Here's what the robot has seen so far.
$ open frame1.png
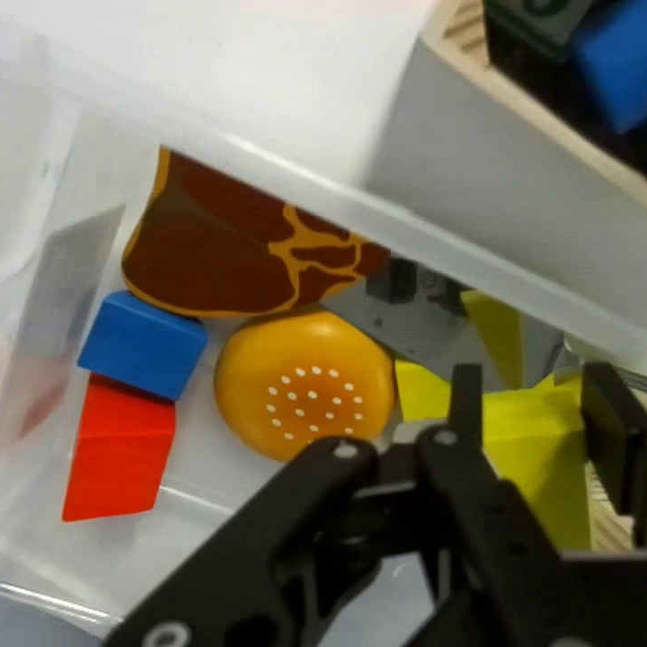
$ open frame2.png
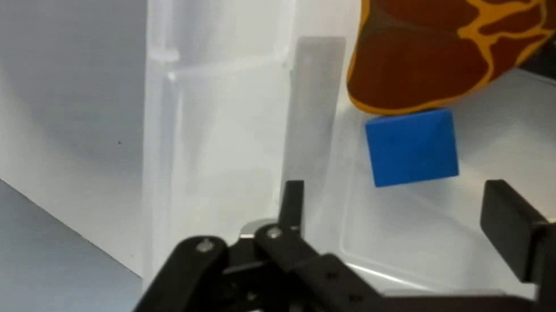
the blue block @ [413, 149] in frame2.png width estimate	1.5 inches
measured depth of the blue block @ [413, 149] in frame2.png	7.1 inches
